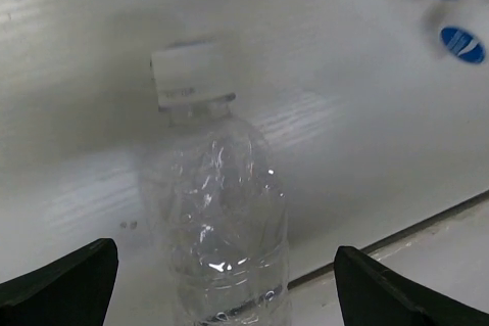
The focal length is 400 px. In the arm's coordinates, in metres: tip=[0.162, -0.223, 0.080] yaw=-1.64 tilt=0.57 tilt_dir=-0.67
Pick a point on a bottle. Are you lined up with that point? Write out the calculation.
Bottle: pixel (211, 188)
Going straight down, the gripper lands at: (183, 185)
Error right in the image ≈ 0.015 m
Error up in the image ≈ -0.004 m
Image right, in the arm's axes = (cos(yaw), sin(yaw)) = (cos(-1.64), sin(-1.64)) = (-0.069, -0.998)
Image up, in the arm's axes = (-sin(yaw), cos(yaw)) = (0.998, -0.069)
Move = error right · image right + error up · image up = 0.015 · (-0.069, -0.998) + (-0.004) · (0.998, -0.069) = (-0.005, -0.015) m
Goal = tip + move = (0.162, -0.223) + (-0.005, -0.015) = (0.157, -0.238) m
Length of the move = √((-0.005)² + (-0.015)²) = 0.016 m
Lined up (within 0.02 m)? 0.016 < 0.02, so yes
